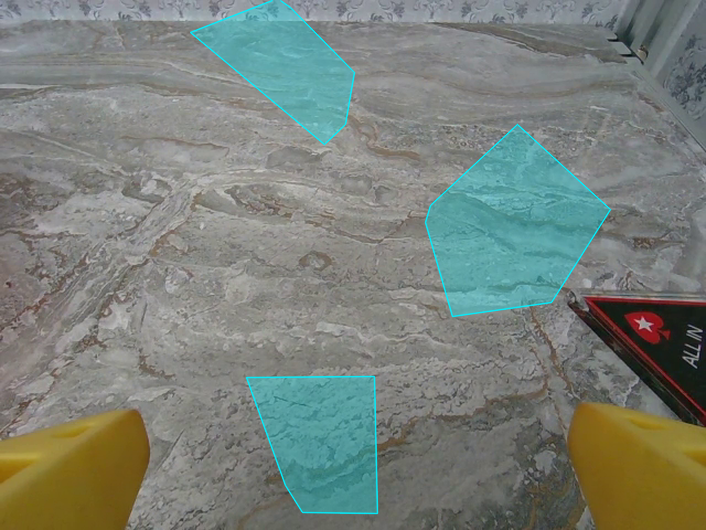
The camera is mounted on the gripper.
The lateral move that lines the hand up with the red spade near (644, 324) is 11.7 centimeters to the right.
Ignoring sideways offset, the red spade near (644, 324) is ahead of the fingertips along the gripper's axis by 7.7 centimeters.
